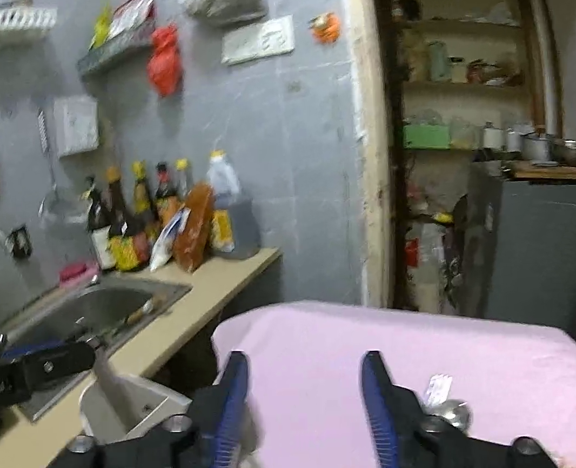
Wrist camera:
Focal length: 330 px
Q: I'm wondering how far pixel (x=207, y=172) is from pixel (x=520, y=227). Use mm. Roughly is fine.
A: 952
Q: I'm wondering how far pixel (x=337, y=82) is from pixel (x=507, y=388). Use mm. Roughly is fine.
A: 627
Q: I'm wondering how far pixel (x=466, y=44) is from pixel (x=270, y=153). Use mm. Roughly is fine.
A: 1619
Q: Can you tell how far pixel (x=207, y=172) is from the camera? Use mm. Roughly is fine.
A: 840
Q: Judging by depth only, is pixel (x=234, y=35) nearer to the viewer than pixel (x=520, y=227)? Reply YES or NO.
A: YES.
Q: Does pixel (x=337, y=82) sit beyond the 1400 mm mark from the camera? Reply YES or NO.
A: NO.
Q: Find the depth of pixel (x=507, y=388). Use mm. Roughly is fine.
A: 302
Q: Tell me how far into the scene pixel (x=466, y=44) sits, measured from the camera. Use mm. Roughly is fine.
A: 1518
